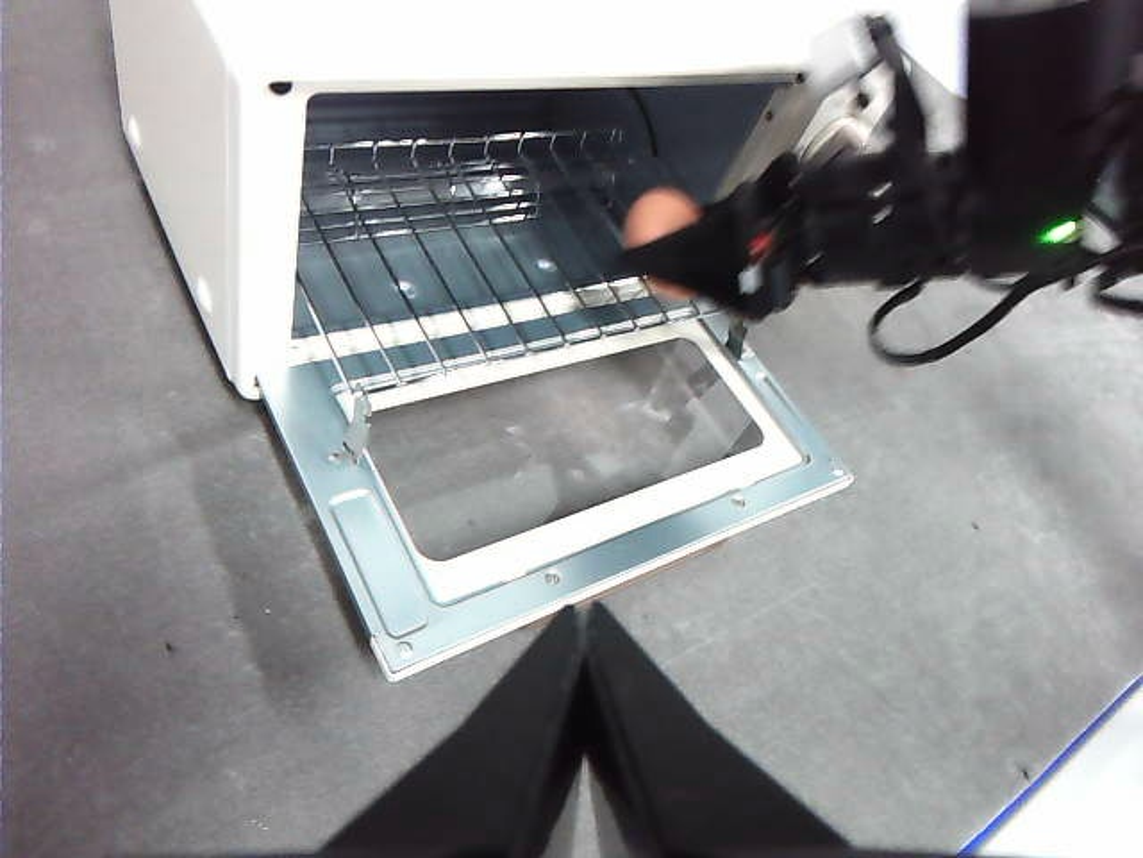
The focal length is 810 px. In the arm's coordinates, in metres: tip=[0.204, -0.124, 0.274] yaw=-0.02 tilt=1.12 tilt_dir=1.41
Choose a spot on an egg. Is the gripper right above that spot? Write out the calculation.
Egg: pixel (661, 213)
Going straight down, the gripper lands: below the picture
Gap right in the picture ≈ 0.072 m
Gap up in the picture ≈ 0.309 m
Picture right, in the arm's axes = (cos(yaw), sin(yaw)) = (cos(-0.02), sin(-0.02)) = (1.000, -0.020)
Picture up, in the arm's axes = (-sin(yaw), cos(yaw)) = (0.020, 1.000)
Move = gap right × picture right + gap up × picture up = 0.072 × (1.000, -0.020) + 0.309 × (0.020, 1.000) = (0.078, 0.308) m
New position = tip + move = (0.204, -0.124) + (0.078, 0.308) = (0.282, 0.184) m
Distance to move = √(0.078² + 0.308²) = 0.318 m
Lined up (within 0.02 m)? 0.318 ≥ 0.02, so no
